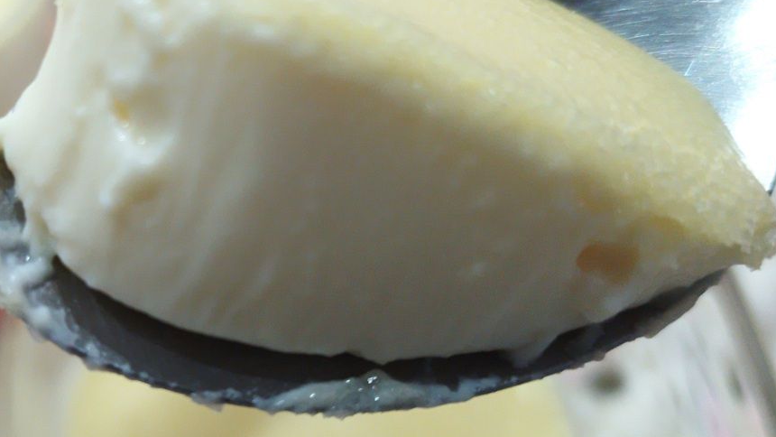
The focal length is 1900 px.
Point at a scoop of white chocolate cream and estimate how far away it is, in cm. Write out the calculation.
Position in the image: (351, 133)
Edge pixels: (50, 51), (772, 242)
Span in pixels = √((772 - 50)² + (242 - 51)²) = 747 px
Physical span ≈ 5.0 cm
Depth = focal length × physical span / span in pixels = 1900 × 5.0 / 747 = 12.7 cm
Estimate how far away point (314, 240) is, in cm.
12.7
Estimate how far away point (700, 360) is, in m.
0.17
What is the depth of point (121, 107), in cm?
12.6
